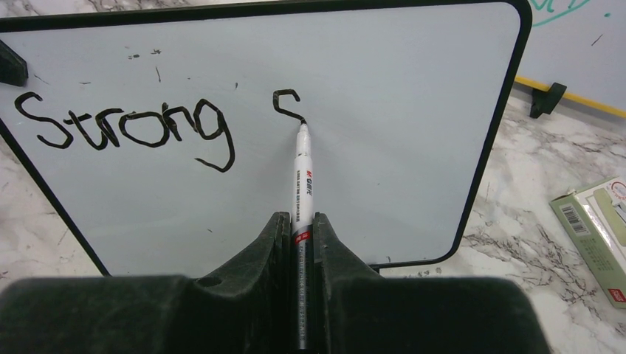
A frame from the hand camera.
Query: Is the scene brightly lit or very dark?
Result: The scene is brightly lit and easy to see.
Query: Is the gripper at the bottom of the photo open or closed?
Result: The gripper is closed around what it is holding.
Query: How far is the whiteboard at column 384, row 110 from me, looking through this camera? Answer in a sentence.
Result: It's about 194 mm away.
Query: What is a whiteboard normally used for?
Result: Writing and drawing on, then erasing
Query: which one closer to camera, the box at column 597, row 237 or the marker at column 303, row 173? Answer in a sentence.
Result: Pretty sure it's the marker.
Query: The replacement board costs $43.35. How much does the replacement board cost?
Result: $43.35
